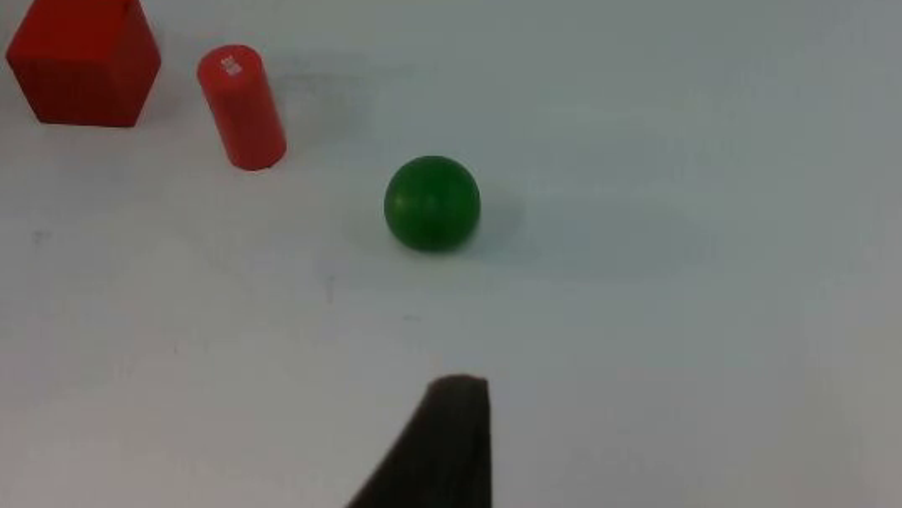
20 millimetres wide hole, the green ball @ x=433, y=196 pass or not no
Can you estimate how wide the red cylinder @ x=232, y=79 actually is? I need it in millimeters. about 28 millimetres
